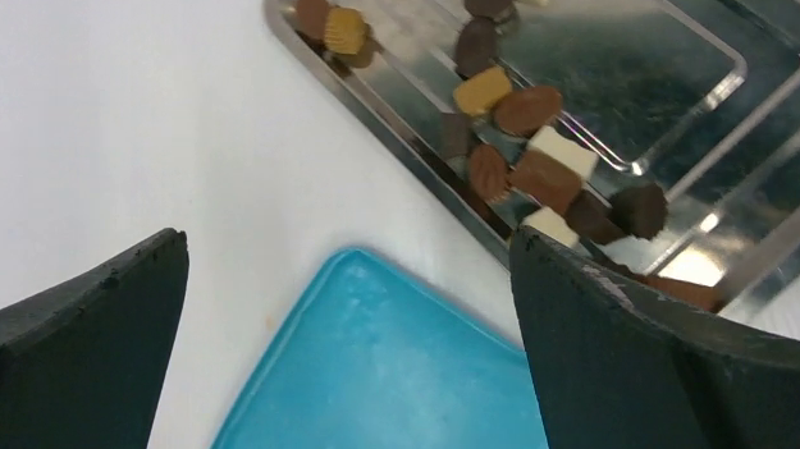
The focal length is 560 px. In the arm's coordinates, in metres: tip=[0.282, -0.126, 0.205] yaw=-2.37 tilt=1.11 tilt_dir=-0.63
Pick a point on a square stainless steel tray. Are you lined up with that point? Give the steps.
Square stainless steel tray: at (709, 32)
Where the gripper would land if lowered straight down: (451, 260)
Gap right in the image ≈ 0.150 m
Gap up in the image ≈ 0.124 m
Image right, in the arm's axes = (cos(yaw), sin(yaw)) = (cos(-2.37), sin(-2.37)) = (-0.717, -0.697)
Image up, in the arm's axes = (-sin(yaw), cos(yaw)) = (0.697, -0.717)
Move = gap right * image right + gap up * image up = 0.150 * (-0.717, -0.697) + 0.124 * (0.697, -0.717) = (-0.021, -0.193) m
Goal = tip + move = (0.282, -0.126) + (-0.021, -0.193) = (0.261, -0.319) m
Length of the move = sqrt((-0.021)^2 + (-0.193)^2) = 0.194 m
Lined up (within 0.02 m)? 0.194 >= 0.02, so no
